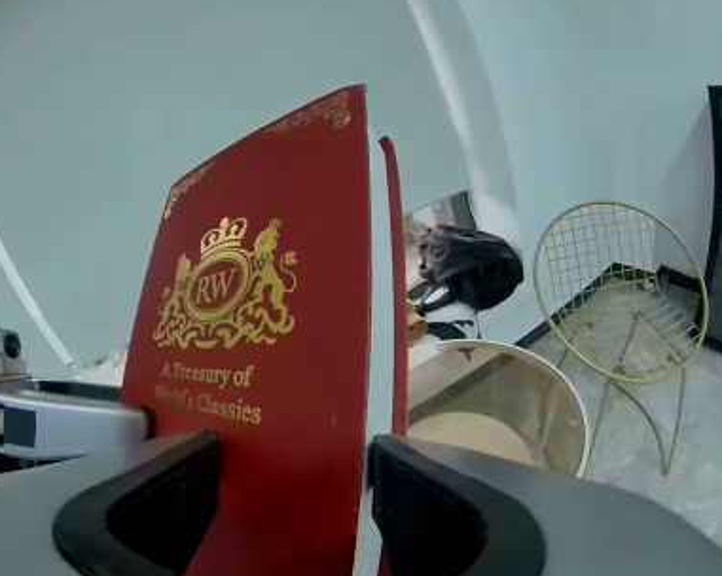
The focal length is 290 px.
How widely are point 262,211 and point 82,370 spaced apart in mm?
1163

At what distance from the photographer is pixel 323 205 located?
116 millimetres

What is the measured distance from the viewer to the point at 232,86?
0.72 m

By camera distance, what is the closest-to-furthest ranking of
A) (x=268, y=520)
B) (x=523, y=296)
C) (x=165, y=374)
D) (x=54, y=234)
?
(x=268, y=520)
(x=165, y=374)
(x=54, y=234)
(x=523, y=296)

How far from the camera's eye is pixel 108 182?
24.78 inches

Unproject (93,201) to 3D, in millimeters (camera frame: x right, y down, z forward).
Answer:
(-801, -280, 619)

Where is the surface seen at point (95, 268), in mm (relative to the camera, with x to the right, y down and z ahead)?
(-833, -71, 666)

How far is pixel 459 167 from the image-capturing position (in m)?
1.15

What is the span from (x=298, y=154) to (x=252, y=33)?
1000 mm

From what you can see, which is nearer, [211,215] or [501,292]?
[211,215]

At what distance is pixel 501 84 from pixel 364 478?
4.097 feet

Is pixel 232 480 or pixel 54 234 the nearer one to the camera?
pixel 232 480

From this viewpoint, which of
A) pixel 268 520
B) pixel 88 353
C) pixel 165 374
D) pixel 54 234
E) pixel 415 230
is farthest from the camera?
pixel 415 230

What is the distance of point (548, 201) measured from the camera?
1130 mm

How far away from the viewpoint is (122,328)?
2.453ft

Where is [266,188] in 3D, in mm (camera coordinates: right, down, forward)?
(-43, -47, 125)

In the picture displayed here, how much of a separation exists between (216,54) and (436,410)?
1.39 metres

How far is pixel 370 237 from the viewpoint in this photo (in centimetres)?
11.0

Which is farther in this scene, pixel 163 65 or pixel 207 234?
pixel 163 65

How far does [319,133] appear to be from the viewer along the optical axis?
0.13 metres

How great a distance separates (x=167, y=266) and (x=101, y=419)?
0.288ft

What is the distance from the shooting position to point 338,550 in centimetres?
7.9

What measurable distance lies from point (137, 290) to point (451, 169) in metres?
1.26
